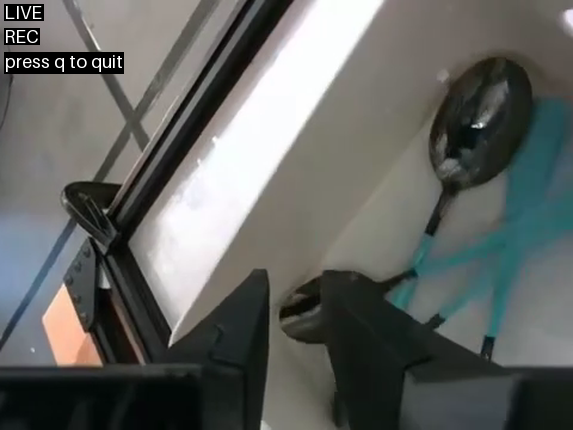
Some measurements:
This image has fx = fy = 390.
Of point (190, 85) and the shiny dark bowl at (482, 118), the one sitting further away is point (190, 85).
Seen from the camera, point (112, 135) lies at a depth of 1793 mm.
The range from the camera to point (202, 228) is 283 mm.
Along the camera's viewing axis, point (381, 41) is 136 mm out.
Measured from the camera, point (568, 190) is 163 mm away.
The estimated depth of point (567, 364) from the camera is 163 mm.
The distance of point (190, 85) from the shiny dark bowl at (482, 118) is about 195 mm.
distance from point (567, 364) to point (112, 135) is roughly 1935 mm
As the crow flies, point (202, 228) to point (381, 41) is 188 mm.
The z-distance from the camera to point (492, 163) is 168 mm.
